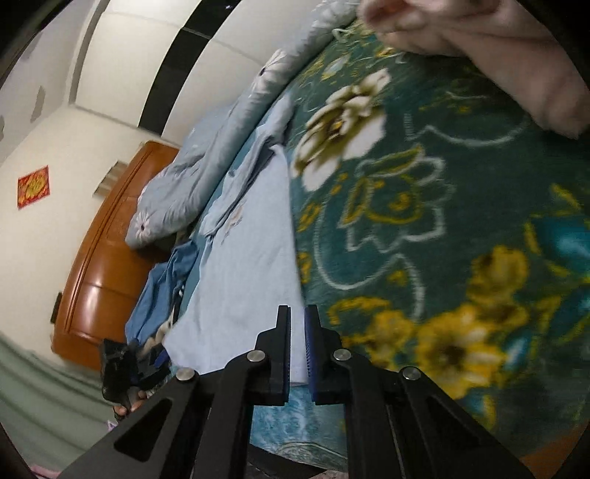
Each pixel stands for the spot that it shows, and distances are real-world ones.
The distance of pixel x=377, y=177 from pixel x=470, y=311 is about 3.9 in.
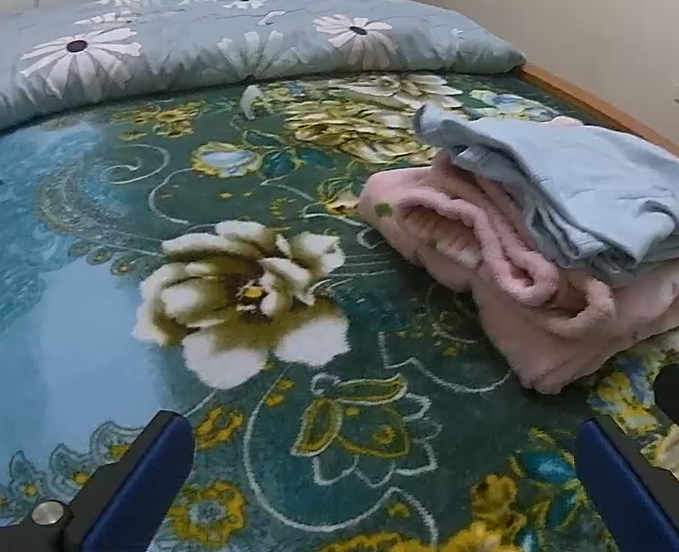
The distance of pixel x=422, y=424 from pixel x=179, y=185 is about 12.2 in.
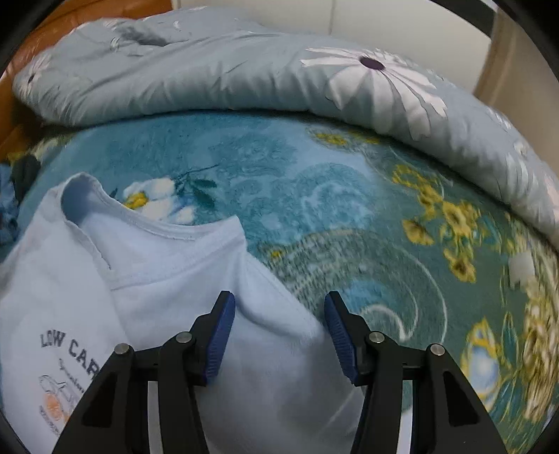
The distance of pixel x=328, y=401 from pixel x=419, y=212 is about 6.5 in.
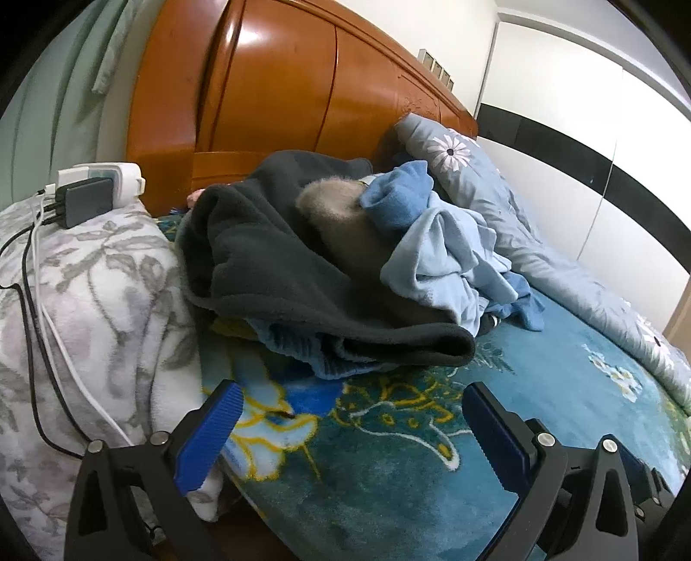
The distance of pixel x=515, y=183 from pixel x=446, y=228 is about 71.4 in.
